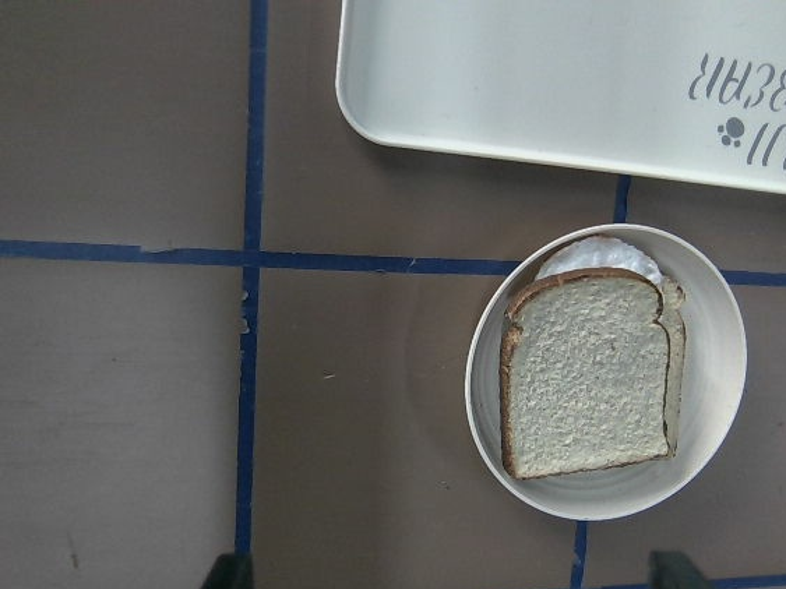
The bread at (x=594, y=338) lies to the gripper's right.
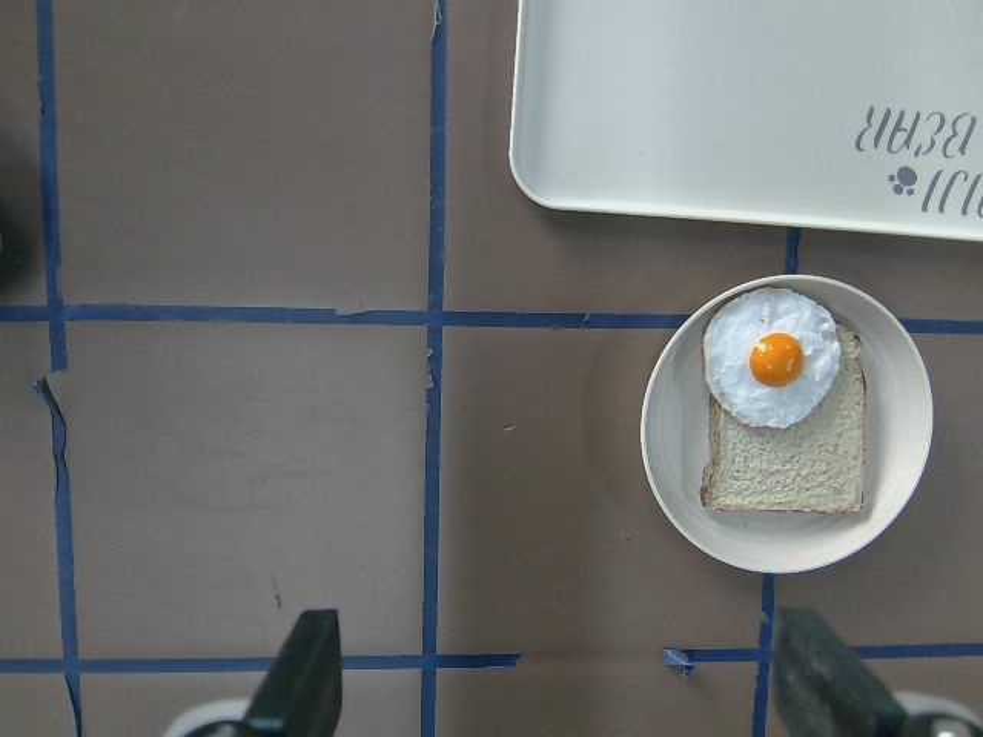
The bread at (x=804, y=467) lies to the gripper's right.
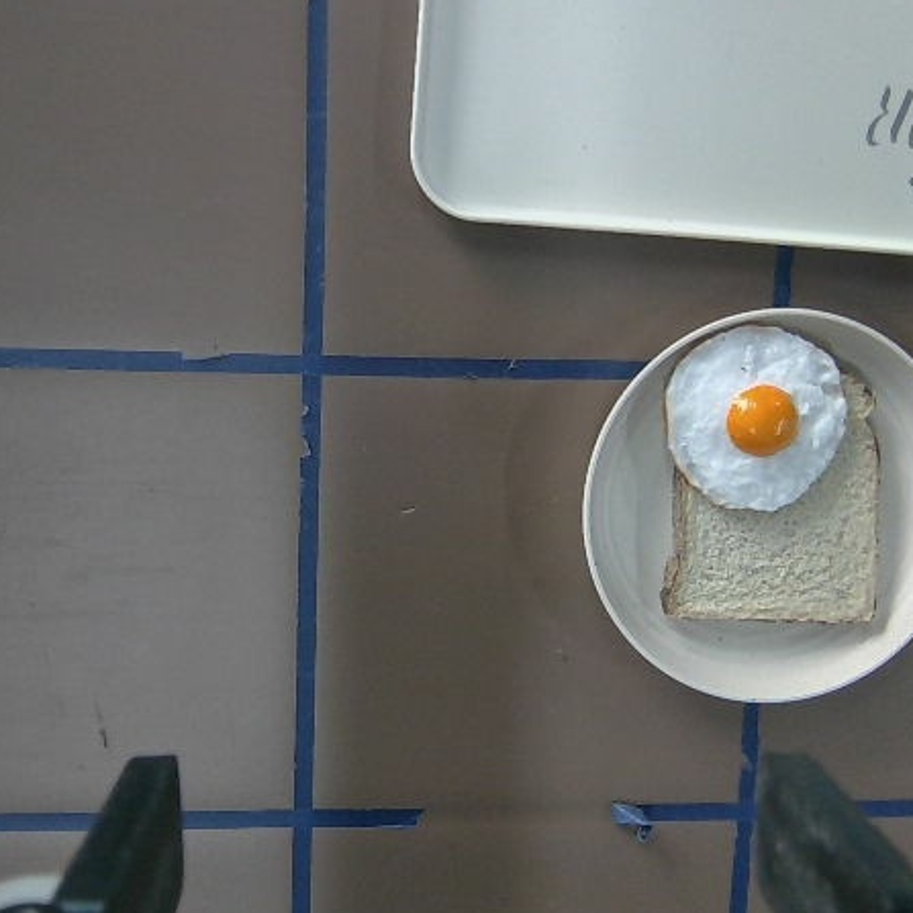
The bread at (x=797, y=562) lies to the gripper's right.
